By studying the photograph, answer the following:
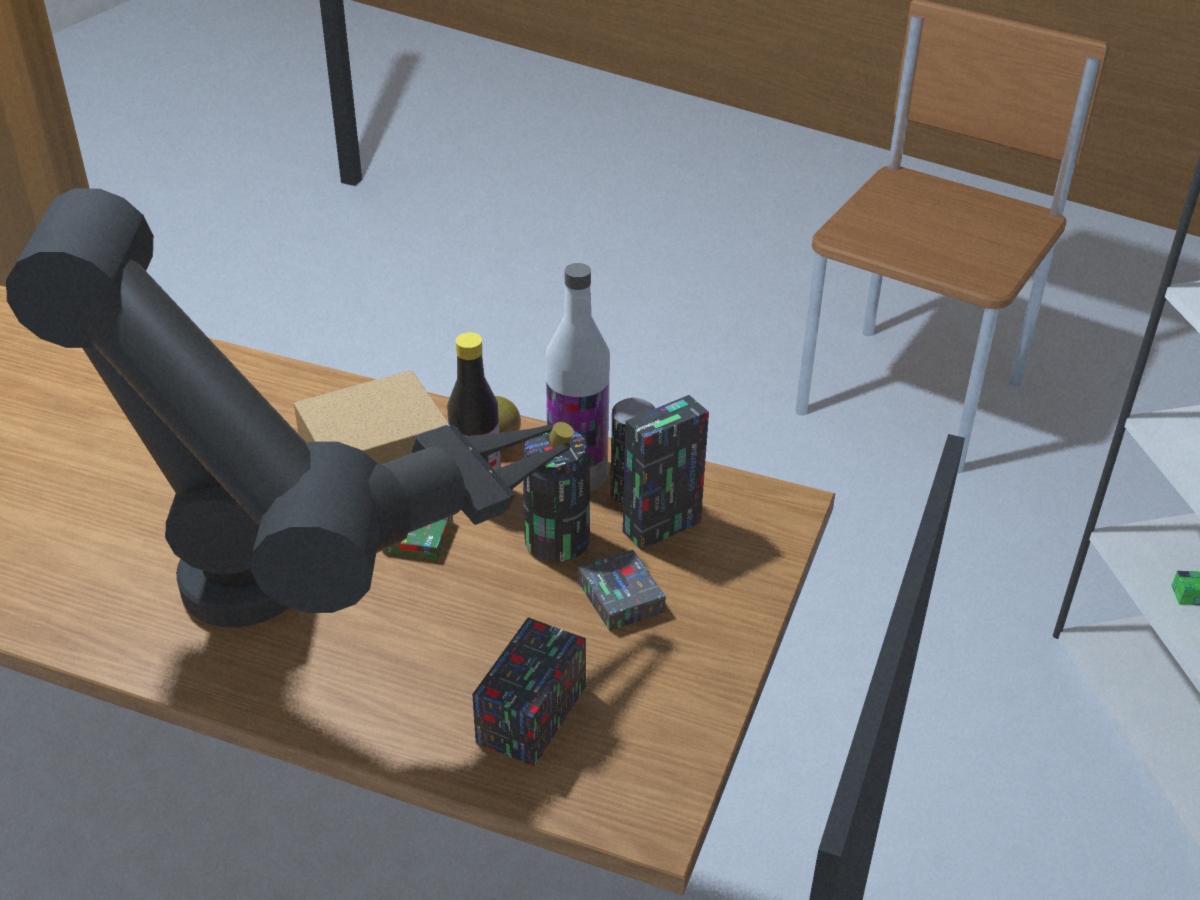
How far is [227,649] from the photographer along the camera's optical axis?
1.568m

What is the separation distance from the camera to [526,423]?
1.881 metres

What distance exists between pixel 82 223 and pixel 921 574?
0.903 metres

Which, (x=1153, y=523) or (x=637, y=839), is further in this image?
(x=1153, y=523)

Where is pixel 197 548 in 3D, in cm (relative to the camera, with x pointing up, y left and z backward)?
(-10.5, 43.0, -152.9)

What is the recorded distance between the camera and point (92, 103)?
4.502 meters

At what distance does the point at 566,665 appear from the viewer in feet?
4.764

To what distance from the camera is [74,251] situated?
51.24 inches

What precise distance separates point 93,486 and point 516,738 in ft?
2.258

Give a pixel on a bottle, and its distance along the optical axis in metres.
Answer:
(580, 373), 1.658 metres

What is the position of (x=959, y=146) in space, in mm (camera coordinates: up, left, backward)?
(888, -1051, -4182)

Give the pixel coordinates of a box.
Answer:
(621, 590)

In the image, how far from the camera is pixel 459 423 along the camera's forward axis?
1.669 metres

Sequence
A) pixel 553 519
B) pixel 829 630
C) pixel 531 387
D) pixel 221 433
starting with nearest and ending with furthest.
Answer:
pixel 221 433
pixel 553 519
pixel 829 630
pixel 531 387

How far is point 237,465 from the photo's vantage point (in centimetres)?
128.8

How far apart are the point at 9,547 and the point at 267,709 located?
0.425m

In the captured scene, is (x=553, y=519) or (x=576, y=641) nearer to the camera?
(x=576, y=641)

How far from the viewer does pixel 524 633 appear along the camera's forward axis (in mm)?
1486

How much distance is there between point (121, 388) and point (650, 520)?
0.610 metres
